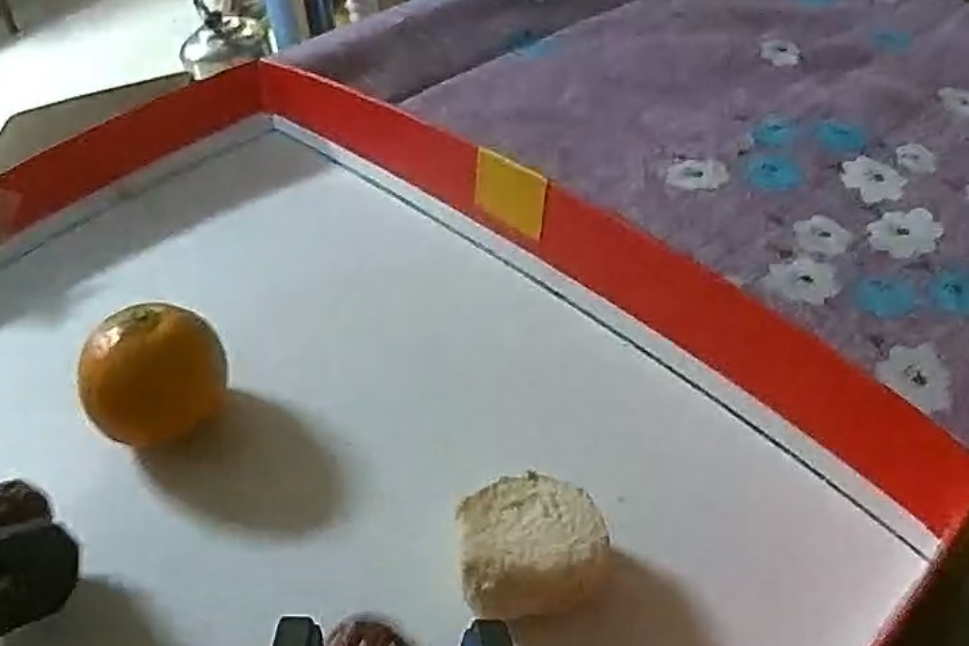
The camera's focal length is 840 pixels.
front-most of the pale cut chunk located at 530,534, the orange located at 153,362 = pale cut chunk
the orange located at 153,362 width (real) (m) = 0.03
